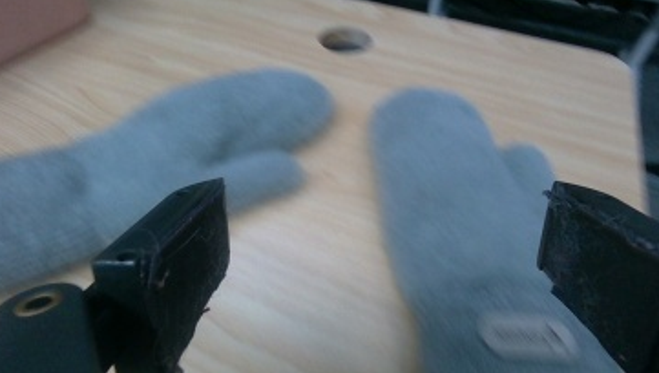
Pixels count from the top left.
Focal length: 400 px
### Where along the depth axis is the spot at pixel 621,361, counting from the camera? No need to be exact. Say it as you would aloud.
Seven centimetres

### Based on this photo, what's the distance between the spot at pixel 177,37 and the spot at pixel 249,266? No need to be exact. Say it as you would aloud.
Twenty-seven centimetres

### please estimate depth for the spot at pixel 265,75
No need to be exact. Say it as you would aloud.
Twenty-eight centimetres

